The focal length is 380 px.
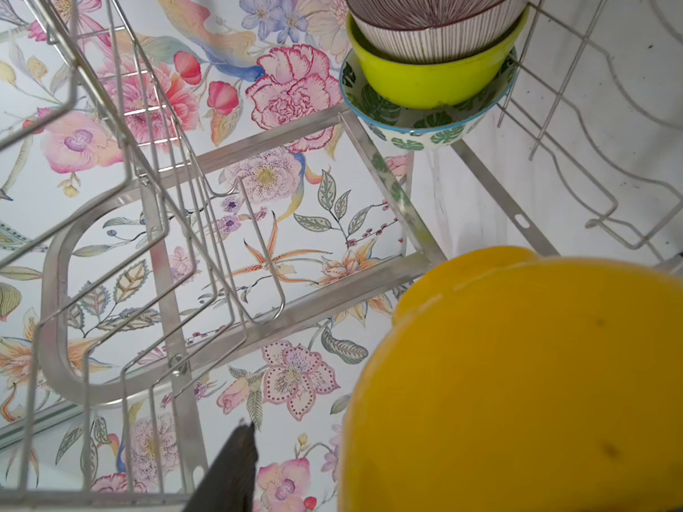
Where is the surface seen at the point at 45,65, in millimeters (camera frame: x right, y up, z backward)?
(-302, 183, -357)

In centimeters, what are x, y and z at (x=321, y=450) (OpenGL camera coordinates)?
(-4.1, -33.2, -71.7)

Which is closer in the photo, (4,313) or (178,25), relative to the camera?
(178,25)

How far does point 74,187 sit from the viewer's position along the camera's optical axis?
0.461m

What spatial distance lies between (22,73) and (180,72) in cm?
15.2

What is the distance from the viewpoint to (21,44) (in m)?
0.337

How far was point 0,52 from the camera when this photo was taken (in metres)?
0.334

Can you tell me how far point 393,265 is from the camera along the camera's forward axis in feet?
0.862

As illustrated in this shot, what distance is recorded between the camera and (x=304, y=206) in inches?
25.68

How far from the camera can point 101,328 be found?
0.665 meters

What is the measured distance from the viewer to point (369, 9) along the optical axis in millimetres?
249

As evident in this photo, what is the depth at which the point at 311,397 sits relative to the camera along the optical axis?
30.20 inches

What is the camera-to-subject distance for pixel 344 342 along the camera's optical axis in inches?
32.34

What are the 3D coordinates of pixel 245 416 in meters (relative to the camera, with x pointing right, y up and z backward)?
(-0.193, -0.293, -0.755)

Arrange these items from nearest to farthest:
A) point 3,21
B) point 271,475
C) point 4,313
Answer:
point 3,21 → point 4,313 → point 271,475

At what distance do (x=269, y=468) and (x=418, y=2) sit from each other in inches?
28.17

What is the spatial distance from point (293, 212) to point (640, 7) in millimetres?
506

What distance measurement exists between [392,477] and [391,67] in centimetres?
21.3

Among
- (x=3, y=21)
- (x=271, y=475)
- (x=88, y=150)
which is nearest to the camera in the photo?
(x=3, y=21)

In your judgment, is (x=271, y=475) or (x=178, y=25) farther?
(x=271, y=475)

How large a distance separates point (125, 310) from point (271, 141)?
489 millimetres

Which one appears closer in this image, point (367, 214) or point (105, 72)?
point (105, 72)
